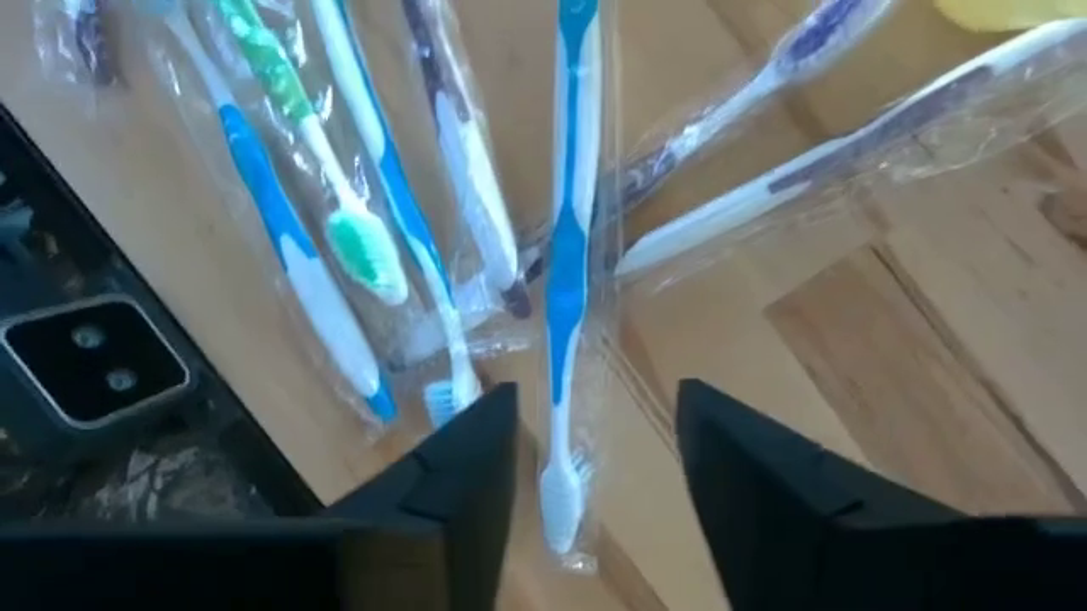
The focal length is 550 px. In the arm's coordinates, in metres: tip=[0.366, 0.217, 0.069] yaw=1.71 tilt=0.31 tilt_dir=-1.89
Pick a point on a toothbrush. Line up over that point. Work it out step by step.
Toothbrush: at (360, 238)
Where the gripper would land: (648, 315)
Gap right in the picture ≈ -0.081 m
Gap up in the picture ≈ 0.025 m
Picture right, in the arm's axes = (cos(yaw), sin(yaw)) = (cos(1.71), sin(1.71)) = (-0.139, 0.990)
Picture up, in the arm's axes = (-sin(yaw), cos(yaw)) = (-0.990, -0.139)
Move = gap right × picture right + gap up × picture up = -0.081 × (-0.139, 0.990) + 0.025 × (-0.990, -0.139) = (-0.013, -0.084) m
Target = tip + move = (0.366, 0.217) + (-0.013, -0.084) = (0.353, 0.133) m
Length of the move = √((-0.013)² + (-0.084)²) = 0.085 m
Lined up before the move (within 0.02 m)? 0.085 ≥ 0.02, so no
